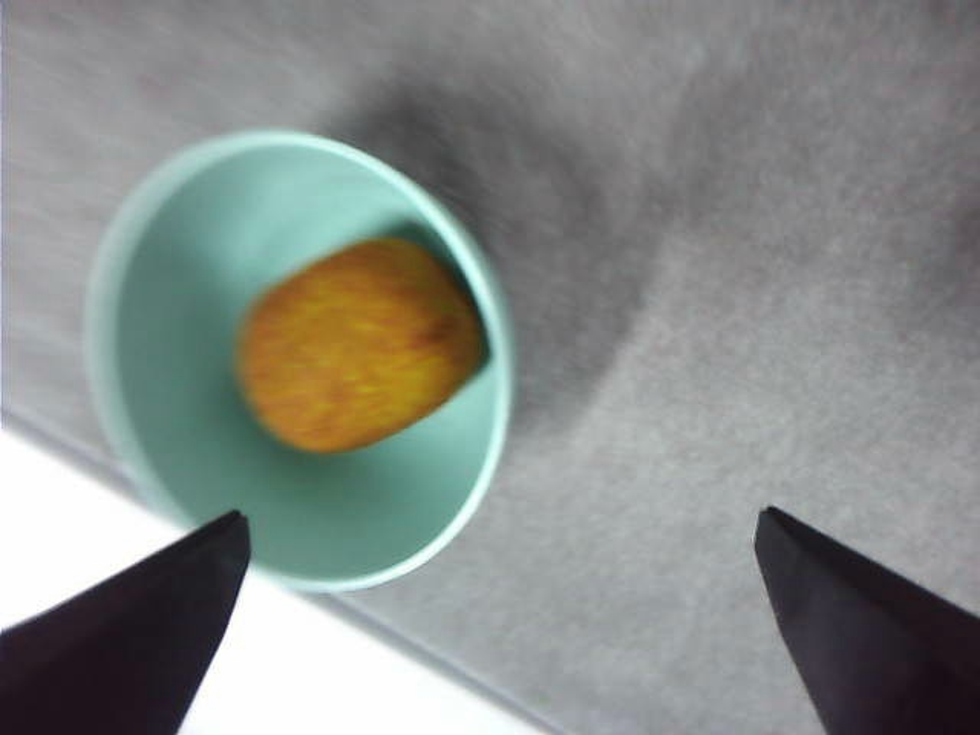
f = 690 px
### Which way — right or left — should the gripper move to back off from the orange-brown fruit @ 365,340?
right

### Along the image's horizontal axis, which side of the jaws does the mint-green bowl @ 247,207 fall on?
left

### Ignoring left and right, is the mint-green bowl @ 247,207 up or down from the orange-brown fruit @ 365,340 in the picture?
up

